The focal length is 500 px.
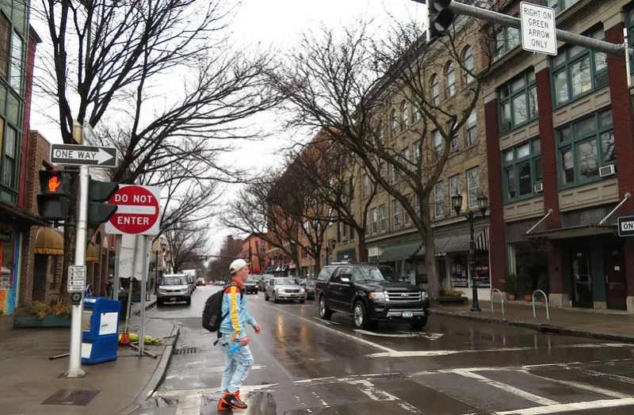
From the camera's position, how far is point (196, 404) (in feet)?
21.4

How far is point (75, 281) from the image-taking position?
7633 mm

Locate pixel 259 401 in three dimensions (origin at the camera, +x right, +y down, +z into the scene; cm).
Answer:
(-75, 253, 657)

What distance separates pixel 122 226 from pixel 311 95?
1406 centimetres

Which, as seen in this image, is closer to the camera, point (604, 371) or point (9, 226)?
point (604, 371)

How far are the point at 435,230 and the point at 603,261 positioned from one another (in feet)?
42.3

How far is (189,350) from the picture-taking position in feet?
37.4

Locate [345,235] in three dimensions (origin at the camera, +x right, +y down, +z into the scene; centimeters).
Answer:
(287, 287, 5134)

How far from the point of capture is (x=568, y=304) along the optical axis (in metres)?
20.3

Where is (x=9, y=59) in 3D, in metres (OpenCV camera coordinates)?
(-10.07, -4.83, 16.47)

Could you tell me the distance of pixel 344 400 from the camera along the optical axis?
6.48 meters

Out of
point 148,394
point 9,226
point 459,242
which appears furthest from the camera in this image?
point 459,242

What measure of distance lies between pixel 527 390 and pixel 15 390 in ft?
22.7

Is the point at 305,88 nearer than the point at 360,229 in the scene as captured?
Yes

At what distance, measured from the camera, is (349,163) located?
118ft

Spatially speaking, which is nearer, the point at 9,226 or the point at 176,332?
the point at 176,332

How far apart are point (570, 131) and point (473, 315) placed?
8.60 meters

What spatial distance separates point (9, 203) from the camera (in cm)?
1648

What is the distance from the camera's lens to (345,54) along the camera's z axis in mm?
21344

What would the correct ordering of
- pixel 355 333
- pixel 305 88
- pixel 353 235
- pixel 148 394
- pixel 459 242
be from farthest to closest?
pixel 353 235 → pixel 459 242 → pixel 305 88 → pixel 355 333 → pixel 148 394

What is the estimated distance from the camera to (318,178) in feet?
106

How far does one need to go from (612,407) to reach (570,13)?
1845 centimetres

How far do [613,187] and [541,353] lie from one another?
10.7 metres
